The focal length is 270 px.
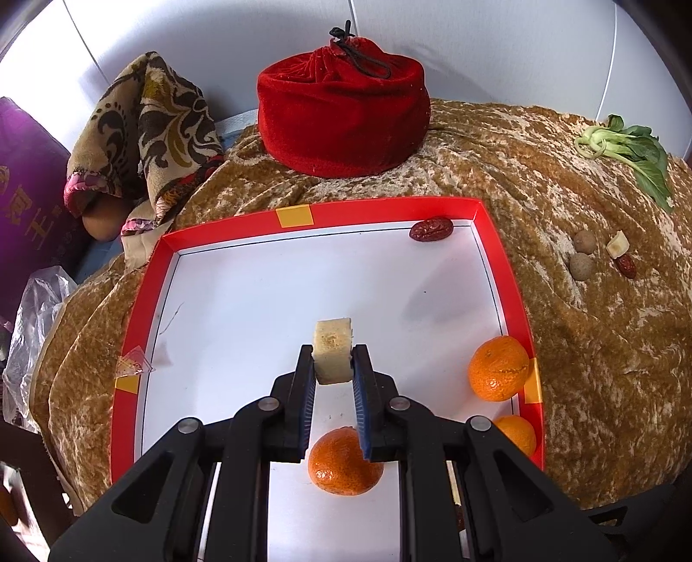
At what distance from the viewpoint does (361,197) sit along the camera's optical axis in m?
0.210

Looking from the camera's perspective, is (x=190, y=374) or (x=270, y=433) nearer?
(x=270, y=433)

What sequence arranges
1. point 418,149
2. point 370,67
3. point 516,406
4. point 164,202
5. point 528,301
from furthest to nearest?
1. point 418,149
2. point 164,202
3. point 370,67
4. point 528,301
5. point 516,406

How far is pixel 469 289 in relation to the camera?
0.518ft

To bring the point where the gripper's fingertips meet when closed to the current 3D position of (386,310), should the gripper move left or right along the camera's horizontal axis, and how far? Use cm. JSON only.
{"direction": "right", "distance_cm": 3.3}

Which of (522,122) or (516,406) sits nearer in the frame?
(516,406)

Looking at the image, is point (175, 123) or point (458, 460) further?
point (175, 123)

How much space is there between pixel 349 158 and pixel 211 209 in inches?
5.24

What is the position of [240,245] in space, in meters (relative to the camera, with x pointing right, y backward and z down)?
(-0.075, -0.208, -0.031)

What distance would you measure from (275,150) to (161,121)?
14.3 cm

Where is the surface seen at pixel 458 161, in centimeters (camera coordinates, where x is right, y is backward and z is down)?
(10.9, -19.6, -10.6)

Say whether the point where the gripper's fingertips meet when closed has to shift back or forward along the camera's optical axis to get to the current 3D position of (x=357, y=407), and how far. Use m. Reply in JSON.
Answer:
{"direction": "back", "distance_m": 0.043}

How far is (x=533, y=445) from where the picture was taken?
0.085 metres

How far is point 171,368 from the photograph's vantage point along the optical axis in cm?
16.4

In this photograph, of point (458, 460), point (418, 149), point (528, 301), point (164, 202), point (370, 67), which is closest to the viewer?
point (458, 460)

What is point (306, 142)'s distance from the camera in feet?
0.648

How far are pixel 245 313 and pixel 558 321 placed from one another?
0.724ft

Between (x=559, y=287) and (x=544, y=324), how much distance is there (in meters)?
0.036

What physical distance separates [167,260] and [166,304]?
40 millimetres

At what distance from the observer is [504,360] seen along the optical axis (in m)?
0.107

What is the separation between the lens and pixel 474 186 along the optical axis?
188 millimetres

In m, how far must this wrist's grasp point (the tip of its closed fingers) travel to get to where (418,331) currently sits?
0.056

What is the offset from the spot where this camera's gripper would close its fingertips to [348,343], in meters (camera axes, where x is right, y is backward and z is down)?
(0.007, 0.020, -0.010)

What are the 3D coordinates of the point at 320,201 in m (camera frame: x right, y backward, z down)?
(-0.010, -0.216, -0.068)

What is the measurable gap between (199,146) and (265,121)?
0.367 feet

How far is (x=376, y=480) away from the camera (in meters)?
0.097

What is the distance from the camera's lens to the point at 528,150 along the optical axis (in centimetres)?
18.6
